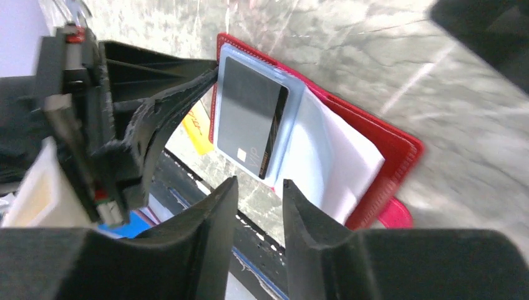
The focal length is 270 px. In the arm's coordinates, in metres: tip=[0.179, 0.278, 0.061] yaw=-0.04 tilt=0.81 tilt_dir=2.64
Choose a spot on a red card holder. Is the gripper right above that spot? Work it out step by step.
Red card holder: at (401, 148)
Where the gripper would land: (314, 147)
Gap right in the picture ≈ 0.052 m
Gap up in the picture ≈ 0.019 m
Picture right, in the arm's axes = (cos(yaw), sin(yaw)) = (cos(-0.04), sin(-0.04)) = (0.999, -0.040)
Picture up, in the arm's axes = (-sin(yaw), cos(yaw)) = (0.040, 0.999)
Move = gap right × picture right + gap up × picture up = 0.052 × (0.999, -0.040) + 0.019 × (0.040, 0.999) = (0.053, 0.017) m
New position = tip + move = (0.179, 0.278) + (0.053, 0.017) = (0.232, 0.295) m
Distance to move = √(0.053² + 0.017²) = 0.056 m
Lined up (within 0.02 m)? 0.056 ≥ 0.02, so no
